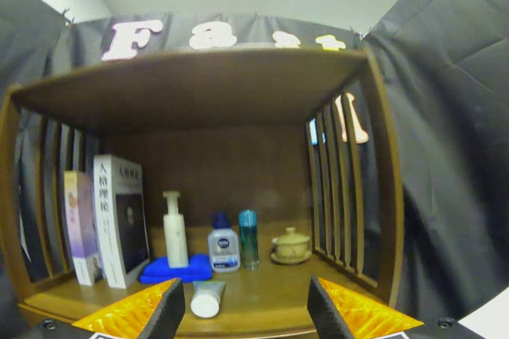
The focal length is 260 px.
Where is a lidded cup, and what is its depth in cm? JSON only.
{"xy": [290, 246], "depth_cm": 50.5}
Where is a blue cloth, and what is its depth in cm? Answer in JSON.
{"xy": [164, 273], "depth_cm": 43.0}
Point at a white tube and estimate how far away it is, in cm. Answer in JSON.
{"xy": [207, 298], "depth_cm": 30.4}
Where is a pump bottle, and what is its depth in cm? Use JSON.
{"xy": [174, 228], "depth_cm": 49.2}
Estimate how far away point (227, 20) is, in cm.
117.6
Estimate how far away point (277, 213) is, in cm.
61.3
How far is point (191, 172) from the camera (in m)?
0.611
